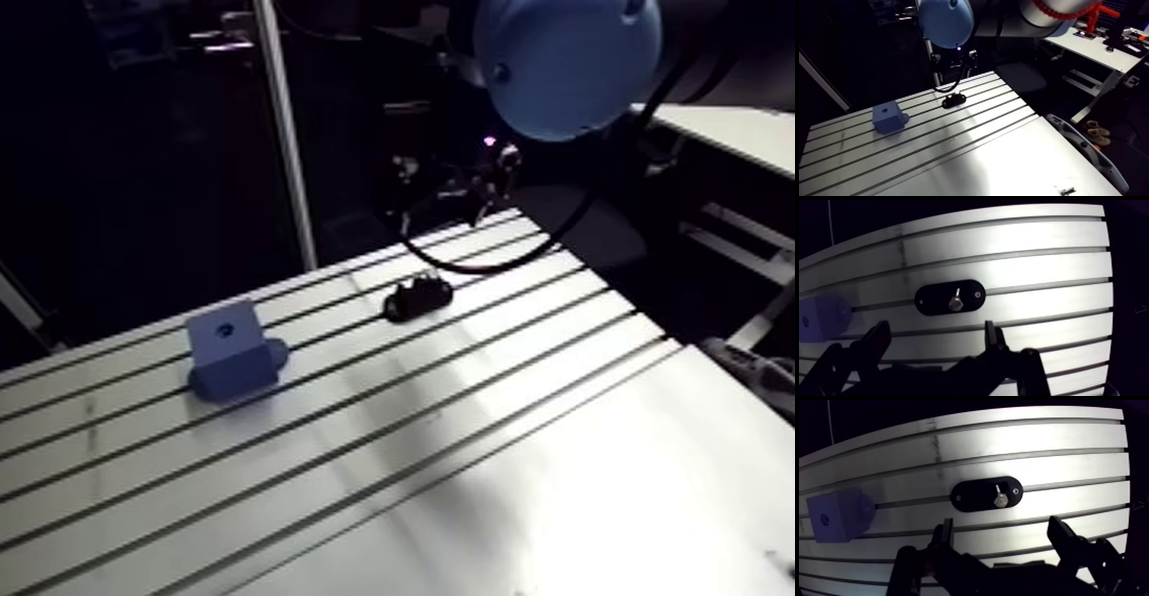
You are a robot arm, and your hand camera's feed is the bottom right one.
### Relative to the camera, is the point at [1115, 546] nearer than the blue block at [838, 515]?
No.

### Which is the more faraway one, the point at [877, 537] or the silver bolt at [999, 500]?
point at [877, 537]

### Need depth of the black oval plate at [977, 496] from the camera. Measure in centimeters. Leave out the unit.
27.5

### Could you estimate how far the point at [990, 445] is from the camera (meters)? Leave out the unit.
0.280

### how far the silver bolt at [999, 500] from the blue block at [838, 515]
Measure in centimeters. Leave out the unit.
22.3

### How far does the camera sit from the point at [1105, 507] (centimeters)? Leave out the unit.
28.7

